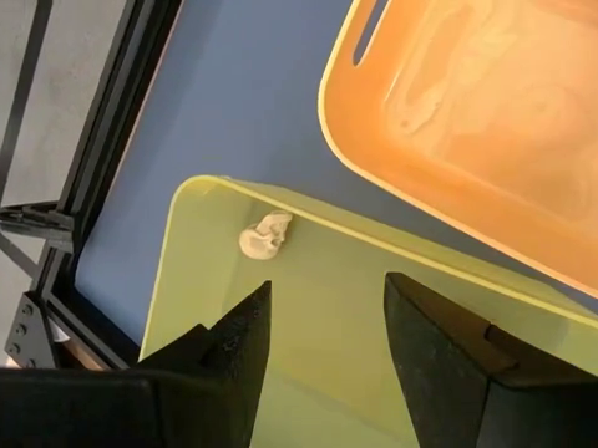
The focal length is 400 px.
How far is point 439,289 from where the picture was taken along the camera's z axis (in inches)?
8.10

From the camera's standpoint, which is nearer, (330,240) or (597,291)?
(597,291)

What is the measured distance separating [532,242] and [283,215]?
0.121m

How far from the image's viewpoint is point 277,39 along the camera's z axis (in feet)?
0.726

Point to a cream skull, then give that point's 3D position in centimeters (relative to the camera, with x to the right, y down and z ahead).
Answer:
(265, 234), at (-1.9, 0.6, 22.7)

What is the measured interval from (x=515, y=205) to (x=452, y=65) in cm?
7.1

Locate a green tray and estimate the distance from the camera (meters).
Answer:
(318,286), 0.230 meters

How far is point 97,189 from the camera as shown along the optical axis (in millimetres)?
276

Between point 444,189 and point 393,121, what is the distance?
4.3 centimetres

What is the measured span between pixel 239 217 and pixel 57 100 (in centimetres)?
142.3

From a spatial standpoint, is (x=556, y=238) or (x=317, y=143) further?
(x=317, y=143)

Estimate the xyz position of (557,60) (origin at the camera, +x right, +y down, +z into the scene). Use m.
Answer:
(0.109, -0.069, 0.174)

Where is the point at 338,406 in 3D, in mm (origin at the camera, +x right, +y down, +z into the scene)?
(23, 107, 236)

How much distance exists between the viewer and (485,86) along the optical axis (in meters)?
0.185

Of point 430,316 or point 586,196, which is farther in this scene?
point 586,196

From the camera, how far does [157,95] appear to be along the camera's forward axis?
0.838 feet

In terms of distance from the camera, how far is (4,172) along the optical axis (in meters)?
1.523

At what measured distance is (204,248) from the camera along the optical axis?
0.213 meters

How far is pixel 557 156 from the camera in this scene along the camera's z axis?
178 millimetres
